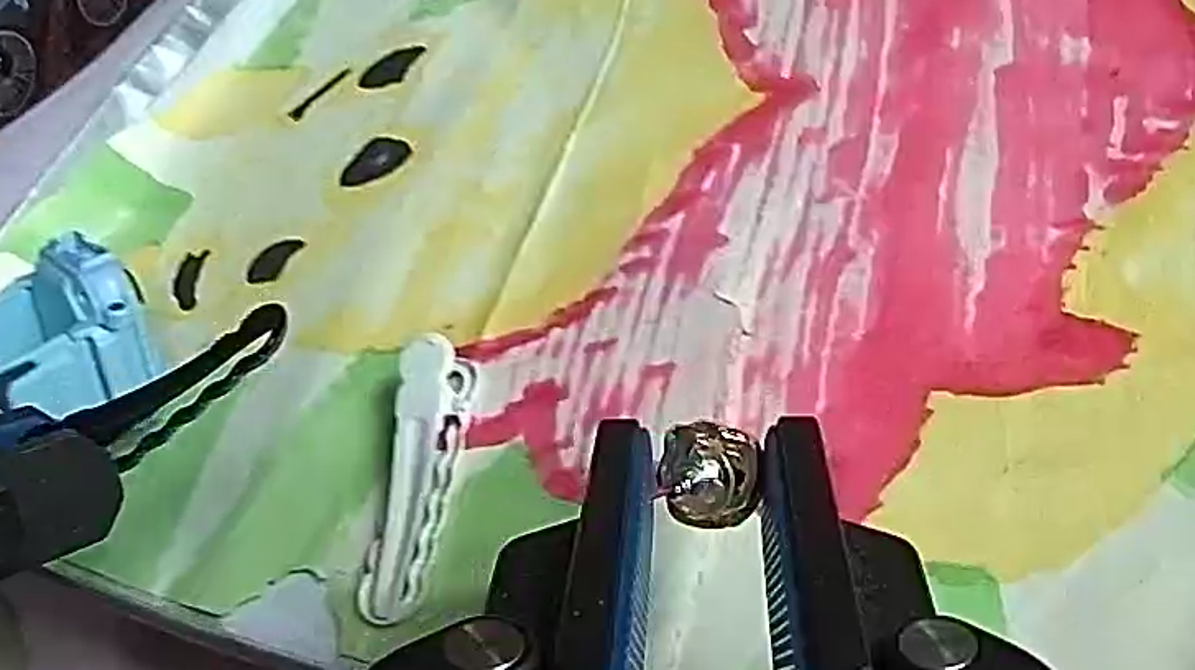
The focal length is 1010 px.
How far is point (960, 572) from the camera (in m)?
0.136
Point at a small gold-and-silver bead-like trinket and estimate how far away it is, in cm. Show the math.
Position in the image: (709, 477)
Edge pixels: (709, 421), (709, 529)
Size in the image = 529 - 421 = 108 px
True size: about 1.3 cm
Distance = focal length * true size / size in the image = 1010 * 1.3 / 108 = 12.2 cm
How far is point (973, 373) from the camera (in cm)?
16.0
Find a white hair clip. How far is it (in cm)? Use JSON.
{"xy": [410, 485], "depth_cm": 17.4}
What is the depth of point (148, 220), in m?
0.280
